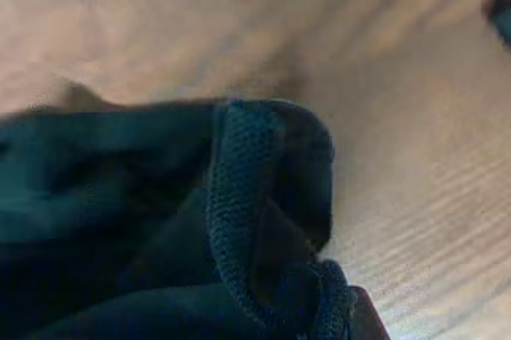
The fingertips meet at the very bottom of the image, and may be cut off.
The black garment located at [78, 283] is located 23 cm from the end effector's fingertips.
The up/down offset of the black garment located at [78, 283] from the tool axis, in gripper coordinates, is 12 cm down.
